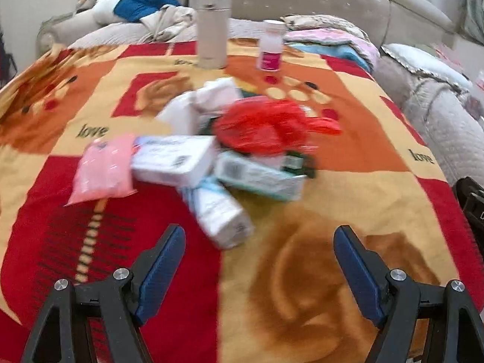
For my lab report, what is the width of the white tube-like packet at column 221, row 215? (in cm) No need to be exact. Spell it out.
Three centimetres
What is the true length of the white tube-like packet at column 221, row 215, not its size in pixels? (in cm) No need to be exact. Spell it out.
Five centimetres
Report the depth value at the table at column 356, row 166. (in cm) No need to be exact. Spell it out.
Twenty-seven centimetres
What's the straight distance from the white tube-like packet at column 221, row 215 over to the table at column 356, row 166? (in cm) No need to be exact. Spell it out.
Nineteen centimetres
Depth estimate for the white tube-like packet at column 221, row 215, please. (in cm) No need to be exact. Spell it out.
Sixteen centimetres
